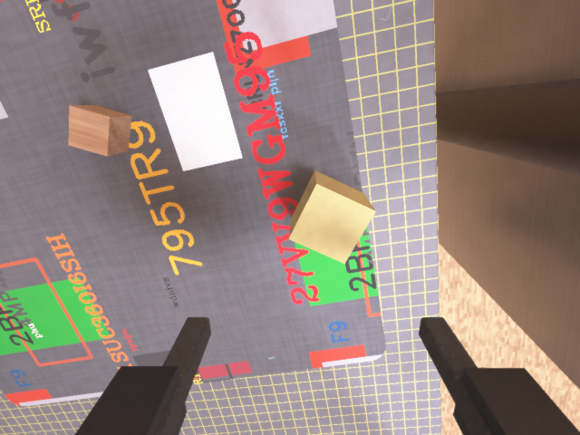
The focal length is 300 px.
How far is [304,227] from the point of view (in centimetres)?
20.1

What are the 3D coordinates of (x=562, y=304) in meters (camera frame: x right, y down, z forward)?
(0.449, 0.143, 0.497)

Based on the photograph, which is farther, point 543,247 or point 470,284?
point 470,284

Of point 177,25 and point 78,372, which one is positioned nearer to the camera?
point 177,25

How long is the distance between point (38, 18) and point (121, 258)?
0.601 feet

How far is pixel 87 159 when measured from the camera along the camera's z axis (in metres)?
0.236

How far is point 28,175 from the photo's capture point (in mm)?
244

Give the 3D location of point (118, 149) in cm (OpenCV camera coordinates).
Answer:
(-12.4, -4.9, 21.8)

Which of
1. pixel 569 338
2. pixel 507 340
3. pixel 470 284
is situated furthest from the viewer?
pixel 507 340

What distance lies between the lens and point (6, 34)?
0.209 metres

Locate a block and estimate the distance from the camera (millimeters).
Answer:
(99, 130), 201 millimeters

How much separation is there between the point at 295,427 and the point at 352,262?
21.2 cm

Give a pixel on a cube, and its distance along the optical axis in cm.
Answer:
(330, 217), 19.7 cm

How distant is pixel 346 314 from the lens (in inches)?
10.78

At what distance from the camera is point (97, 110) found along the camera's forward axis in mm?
207

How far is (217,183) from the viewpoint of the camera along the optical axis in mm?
238

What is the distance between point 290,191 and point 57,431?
40.3 cm

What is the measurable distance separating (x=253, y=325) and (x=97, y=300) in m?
0.148

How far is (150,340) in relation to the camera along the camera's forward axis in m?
0.296
